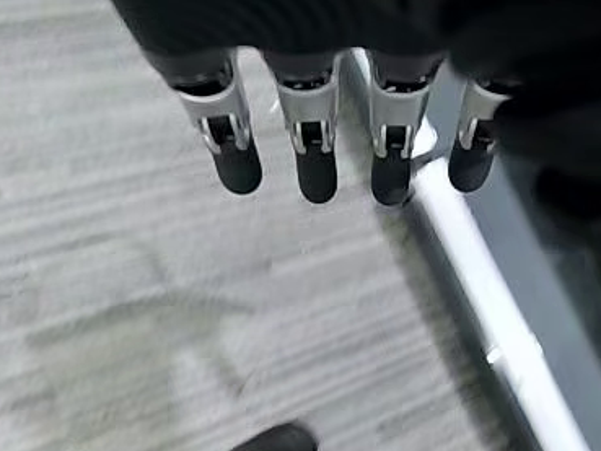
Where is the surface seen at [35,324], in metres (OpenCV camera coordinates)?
(-0.284, 0.112, 0.604)

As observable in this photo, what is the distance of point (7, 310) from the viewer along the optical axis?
608 mm

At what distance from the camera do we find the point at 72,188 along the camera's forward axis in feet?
2.206

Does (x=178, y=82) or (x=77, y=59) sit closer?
(x=178, y=82)

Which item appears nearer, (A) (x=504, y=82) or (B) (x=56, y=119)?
(A) (x=504, y=82)

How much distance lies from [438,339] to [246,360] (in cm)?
25.1

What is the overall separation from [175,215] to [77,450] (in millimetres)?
285

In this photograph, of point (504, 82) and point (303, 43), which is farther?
point (303, 43)

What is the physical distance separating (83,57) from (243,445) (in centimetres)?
52.6

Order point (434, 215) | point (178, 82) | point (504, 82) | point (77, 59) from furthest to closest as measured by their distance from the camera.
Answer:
point (77, 59) > point (434, 215) > point (178, 82) > point (504, 82)

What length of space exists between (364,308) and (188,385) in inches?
9.09

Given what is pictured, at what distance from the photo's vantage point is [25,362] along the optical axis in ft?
1.929

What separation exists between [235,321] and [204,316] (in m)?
0.036

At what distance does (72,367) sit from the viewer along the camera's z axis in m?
0.591

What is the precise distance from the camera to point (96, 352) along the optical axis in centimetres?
59.9

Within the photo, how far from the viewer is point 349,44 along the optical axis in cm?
8.9

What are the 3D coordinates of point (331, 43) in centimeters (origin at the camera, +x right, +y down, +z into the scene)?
(0.6, -2.9, 8.9)

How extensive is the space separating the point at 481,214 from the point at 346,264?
197mm

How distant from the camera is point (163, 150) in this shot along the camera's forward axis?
2.315 ft

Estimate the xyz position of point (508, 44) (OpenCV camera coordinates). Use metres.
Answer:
(0.024, -0.020, 0.059)

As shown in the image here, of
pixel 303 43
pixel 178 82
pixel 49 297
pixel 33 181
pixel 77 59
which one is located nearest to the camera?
pixel 303 43

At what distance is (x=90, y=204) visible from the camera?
2.187 feet

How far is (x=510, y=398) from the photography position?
507 millimetres
